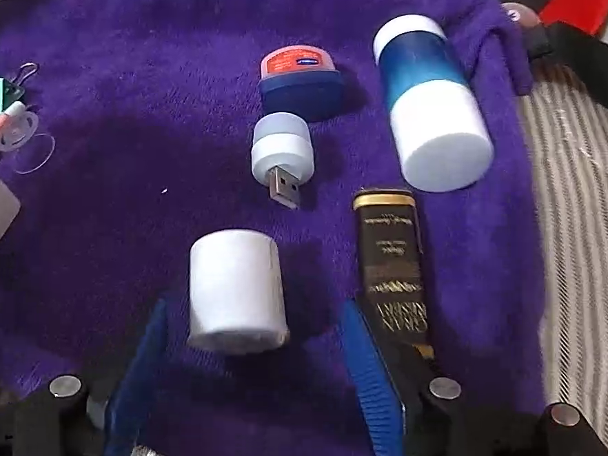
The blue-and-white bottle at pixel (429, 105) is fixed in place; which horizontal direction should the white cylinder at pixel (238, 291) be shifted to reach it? Right
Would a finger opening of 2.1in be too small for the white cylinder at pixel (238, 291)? Nope
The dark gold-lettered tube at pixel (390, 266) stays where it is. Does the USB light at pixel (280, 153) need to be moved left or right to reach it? Right
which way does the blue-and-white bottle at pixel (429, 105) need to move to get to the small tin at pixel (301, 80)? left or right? Left
